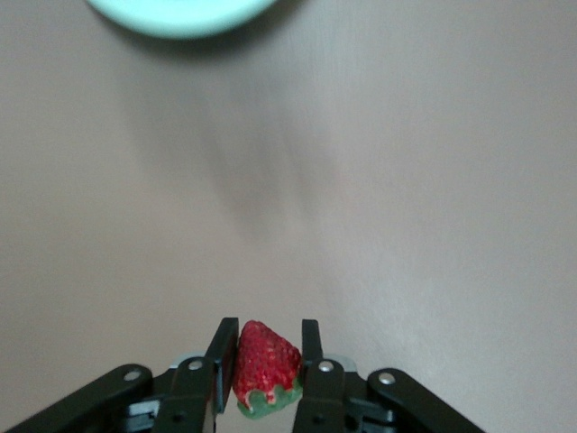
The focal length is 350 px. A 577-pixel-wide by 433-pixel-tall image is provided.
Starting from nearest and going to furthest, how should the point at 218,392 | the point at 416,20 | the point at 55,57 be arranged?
the point at 218,392 → the point at 416,20 → the point at 55,57

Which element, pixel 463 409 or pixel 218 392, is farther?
pixel 463 409

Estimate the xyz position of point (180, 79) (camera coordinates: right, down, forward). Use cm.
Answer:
(-8.1, -10.3, 25.4)

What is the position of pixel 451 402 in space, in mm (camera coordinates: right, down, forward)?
(125, 142, 270)

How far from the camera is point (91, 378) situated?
0.29 m

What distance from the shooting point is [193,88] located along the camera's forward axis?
0.832ft

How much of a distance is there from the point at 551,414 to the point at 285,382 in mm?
261

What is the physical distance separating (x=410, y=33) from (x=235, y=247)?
19.6 centimetres

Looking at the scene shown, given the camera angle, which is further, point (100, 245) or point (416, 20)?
point (100, 245)

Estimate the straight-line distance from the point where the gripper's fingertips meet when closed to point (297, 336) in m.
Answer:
0.11

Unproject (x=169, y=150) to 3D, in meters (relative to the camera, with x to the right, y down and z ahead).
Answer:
(-0.092, -0.053, 0.261)

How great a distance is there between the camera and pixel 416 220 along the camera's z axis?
254 mm

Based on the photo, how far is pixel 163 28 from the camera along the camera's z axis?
22.7 cm

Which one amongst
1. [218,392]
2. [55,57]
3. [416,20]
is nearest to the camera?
[218,392]

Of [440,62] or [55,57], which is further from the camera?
[55,57]

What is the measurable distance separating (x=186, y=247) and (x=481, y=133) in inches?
9.11

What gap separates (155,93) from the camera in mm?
256

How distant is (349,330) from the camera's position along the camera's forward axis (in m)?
0.27

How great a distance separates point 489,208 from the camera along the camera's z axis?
0.25 metres

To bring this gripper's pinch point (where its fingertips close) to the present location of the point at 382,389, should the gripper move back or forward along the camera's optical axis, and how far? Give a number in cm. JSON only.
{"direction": "back", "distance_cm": 5.9}

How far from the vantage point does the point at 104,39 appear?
0.25 meters

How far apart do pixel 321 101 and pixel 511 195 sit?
0.15 m

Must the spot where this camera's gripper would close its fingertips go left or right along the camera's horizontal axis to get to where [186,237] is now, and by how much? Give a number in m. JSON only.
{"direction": "left", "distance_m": 0.071}

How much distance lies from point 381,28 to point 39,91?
0.26 m

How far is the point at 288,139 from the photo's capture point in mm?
254

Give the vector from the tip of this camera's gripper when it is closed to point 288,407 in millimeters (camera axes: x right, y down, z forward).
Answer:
(8, 91, 120)

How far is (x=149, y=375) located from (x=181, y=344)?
0.18 metres
